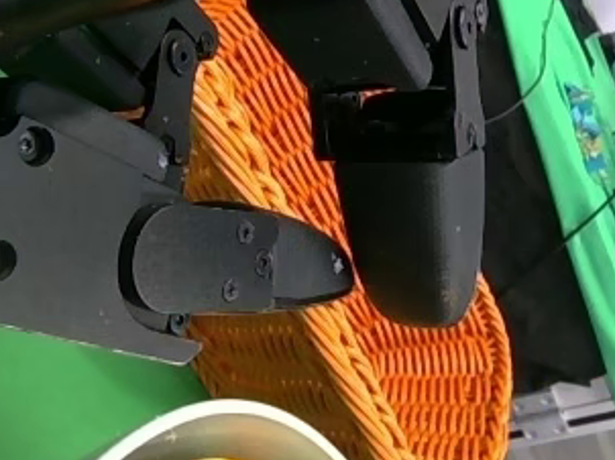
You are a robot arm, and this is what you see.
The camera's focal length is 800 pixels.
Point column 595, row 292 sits 963 mm from the camera.
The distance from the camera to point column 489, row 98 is 915 mm.
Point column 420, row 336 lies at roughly 489 mm from the camera.
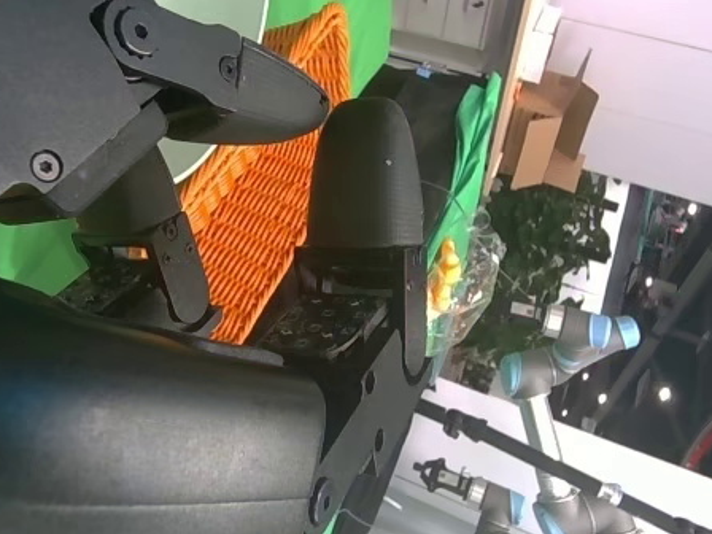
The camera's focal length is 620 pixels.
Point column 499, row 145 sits 2327 mm from the camera.
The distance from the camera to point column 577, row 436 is 2046 mm.
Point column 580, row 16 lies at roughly 2250 mm from the camera.
